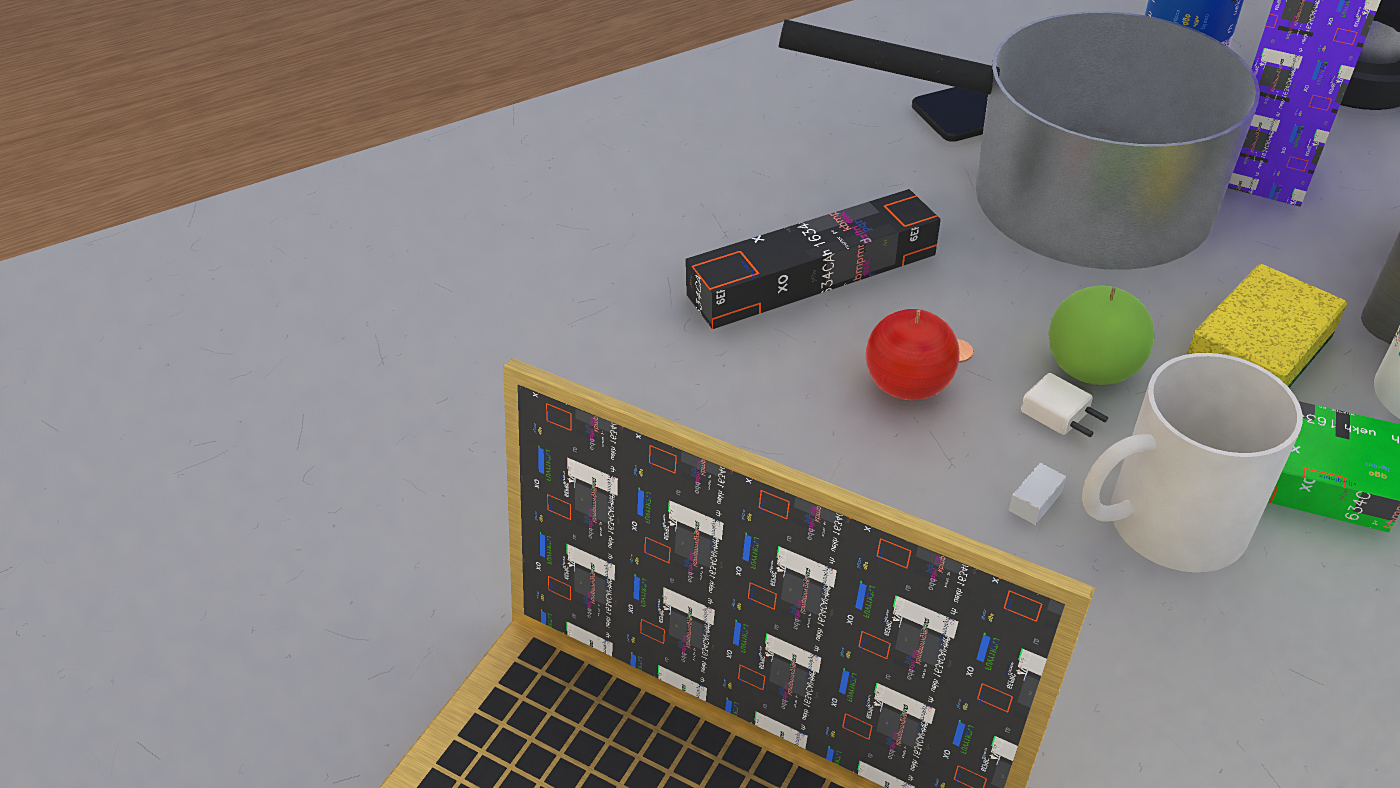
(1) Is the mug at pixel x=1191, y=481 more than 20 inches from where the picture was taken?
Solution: yes
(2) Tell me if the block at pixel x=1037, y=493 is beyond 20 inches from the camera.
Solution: yes
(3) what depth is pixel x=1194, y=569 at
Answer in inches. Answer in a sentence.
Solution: The camera's distance to pixel x=1194, y=569 comes out to 30.7 inches.
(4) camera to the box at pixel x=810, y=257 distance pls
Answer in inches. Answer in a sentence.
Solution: From the lens, the box at pixel x=810, y=257 is about 37.4 inches away.
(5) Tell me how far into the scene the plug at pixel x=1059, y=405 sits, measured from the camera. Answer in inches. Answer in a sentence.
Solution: The camera's distance to the plug at pixel x=1059, y=405 comes out to 33.9 inches.
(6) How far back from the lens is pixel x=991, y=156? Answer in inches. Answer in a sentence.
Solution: As far as I can tell, pixel x=991, y=156 is 39.8 inches from the camera.
